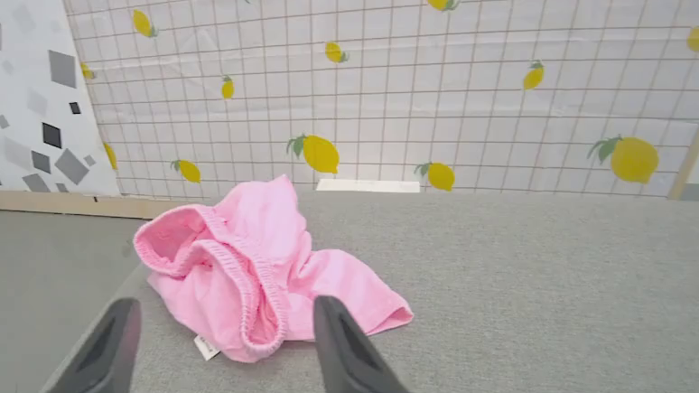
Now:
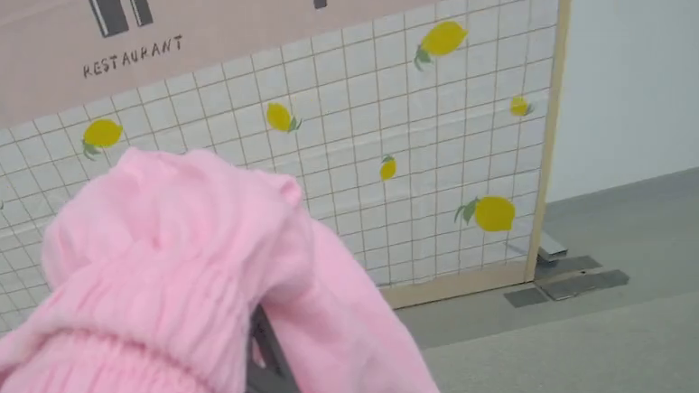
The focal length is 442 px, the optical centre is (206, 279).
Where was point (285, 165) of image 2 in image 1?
[429, 47]
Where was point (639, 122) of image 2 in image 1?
out of view
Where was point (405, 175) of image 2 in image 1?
[549, 89]
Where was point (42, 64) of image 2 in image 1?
out of view
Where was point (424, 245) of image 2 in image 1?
[545, 175]
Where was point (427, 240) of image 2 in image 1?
[550, 171]
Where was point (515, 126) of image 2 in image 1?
[687, 61]
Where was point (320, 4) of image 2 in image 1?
out of view
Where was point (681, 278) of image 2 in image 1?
out of view
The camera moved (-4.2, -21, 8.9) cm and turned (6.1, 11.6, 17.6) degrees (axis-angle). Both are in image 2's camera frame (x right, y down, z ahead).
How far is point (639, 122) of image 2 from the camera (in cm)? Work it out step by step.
Same point in image 1: out of view, so can't triangulate
Estimated depth: about 95.5 cm
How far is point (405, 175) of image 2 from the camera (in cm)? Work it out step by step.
Same point in image 1: (549, 89)
Lens distortion: too large to triangulate
Estimated depth: about 84.0 cm
